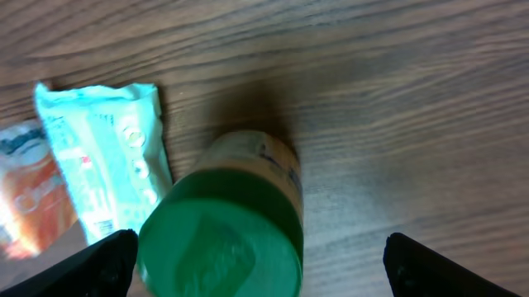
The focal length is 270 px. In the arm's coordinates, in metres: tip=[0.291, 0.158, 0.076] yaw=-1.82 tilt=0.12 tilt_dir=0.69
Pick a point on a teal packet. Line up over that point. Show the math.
Teal packet: at (102, 122)
Where the gripper would land: (261, 245)
Error right in the image: about -0.098 m
Error up in the image: about 0.027 m
Image right, in the arm's axes = (cos(yaw), sin(yaw)) = (cos(-1.82), sin(-1.82)) = (-0.247, -0.969)
Image up, in the arm's axes = (-sin(yaw), cos(yaw)) = (0.969, -0.247)
Move = error right * image right + error up * image up = -0.098 * (-0.247, -0.969) + 0.027 * (0.969, -0.247) = (0.050, 0.088) m
Target = tip + move = (0.291, 0.158) + (0.050, 0.088) = (0.341, 0.246) m
Distance to move = sqrt(0.050^2 + 0.088^2) = 0.101 m
Lined up before moving (within 0.02 m)? 0.101 >= 0.02, so no
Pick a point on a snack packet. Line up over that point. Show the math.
Snack packet: at (37, 214)
Where the gripper would land: (261, 245)
Error right in the image: about -0.141 m
Error up in the image: about -0.029 m, ignoring height (the point only appears above the landing spot because of the viewpoint)
Image right, in the arm's axes = (cos(yaw), sin(yaw)) = (cos(-1.82), sin(-1.82)) = (-0.247, -0.969)
Image up, in the arm's axes = (-sin(yaw), cos(yaw)) = (0.969, -0.247)
Move = error right * image right + error up * image up = -0.141 * (-0.247, -0.969) + (-0.029) * (0.969, -0.247) = (0.007, 0.144) m
Target = tip + move = (0.291, 0.158) + (0.007, 0.144) = (0.298, 0.302) m
Distance to move = sqrt(0.007^2 + 0.144^2) = 0.144 m
Lined up before moving (within 0.02 m)? 0.144 >= 0.02, so no
